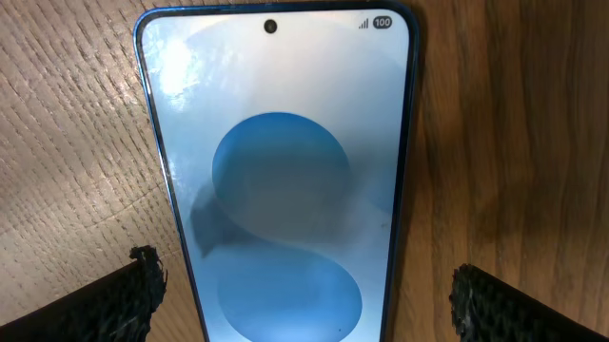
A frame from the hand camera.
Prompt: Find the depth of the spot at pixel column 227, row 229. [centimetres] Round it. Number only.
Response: 11

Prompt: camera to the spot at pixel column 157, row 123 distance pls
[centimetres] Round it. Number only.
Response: 9

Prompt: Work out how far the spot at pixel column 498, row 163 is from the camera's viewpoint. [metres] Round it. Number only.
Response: 0.10

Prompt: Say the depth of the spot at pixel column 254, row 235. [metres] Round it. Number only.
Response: 0.11

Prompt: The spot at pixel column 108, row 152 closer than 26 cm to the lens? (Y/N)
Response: Y.

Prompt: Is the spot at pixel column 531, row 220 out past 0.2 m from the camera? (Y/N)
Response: N.

